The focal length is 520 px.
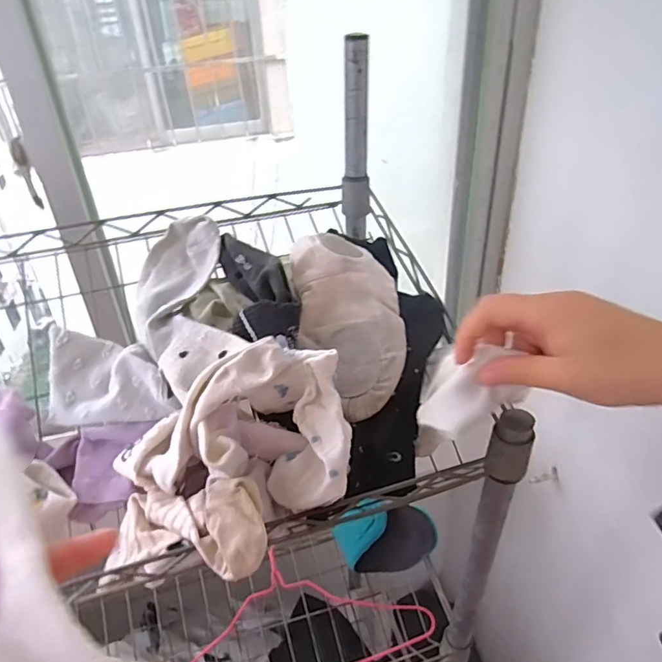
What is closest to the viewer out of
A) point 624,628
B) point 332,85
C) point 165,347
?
point 165,347

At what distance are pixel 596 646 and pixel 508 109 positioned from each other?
0.86 meters

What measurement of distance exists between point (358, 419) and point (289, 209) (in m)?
0.27

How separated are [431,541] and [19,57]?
736mm

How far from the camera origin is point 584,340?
0.32 metres

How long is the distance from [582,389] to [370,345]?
18.7 centimetres

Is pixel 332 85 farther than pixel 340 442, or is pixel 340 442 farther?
pixel 332 85

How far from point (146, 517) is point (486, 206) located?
26.89 inches

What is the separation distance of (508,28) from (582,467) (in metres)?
0.61

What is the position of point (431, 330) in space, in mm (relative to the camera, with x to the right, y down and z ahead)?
(90, 1, 469)

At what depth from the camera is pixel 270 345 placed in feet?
1.17

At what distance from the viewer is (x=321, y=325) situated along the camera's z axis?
18.89 inches

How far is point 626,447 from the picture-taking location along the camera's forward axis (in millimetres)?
650

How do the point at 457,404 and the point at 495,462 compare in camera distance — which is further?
the point at 495,462

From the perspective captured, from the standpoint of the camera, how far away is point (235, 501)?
0.32m

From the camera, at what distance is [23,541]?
20.2 cm

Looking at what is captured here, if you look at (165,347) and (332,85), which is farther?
(332,85)

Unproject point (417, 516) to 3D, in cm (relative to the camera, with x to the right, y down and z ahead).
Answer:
(10.9, 23.7, 64.6)

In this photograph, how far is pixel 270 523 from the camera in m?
0.36

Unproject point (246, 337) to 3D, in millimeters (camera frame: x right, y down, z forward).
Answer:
(-73, 7, 444)

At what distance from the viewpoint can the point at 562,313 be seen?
1.059 feet

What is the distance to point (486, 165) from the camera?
807 millimetres

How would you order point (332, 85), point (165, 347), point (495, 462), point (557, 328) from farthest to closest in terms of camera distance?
point (332, 85) > point (165, 347) > point (495, 462) > point (557, 328)
